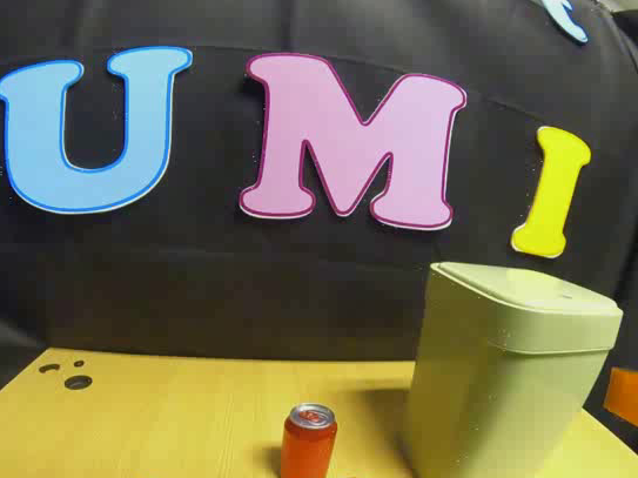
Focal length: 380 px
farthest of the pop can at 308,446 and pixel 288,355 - Pixel 288,355.
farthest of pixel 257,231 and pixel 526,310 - Pixel 257,231.
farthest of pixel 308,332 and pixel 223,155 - Pixel 308,332.
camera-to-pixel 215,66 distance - 533 mm.
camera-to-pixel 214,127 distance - 558 mm.
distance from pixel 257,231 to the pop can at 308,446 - 386 mm.
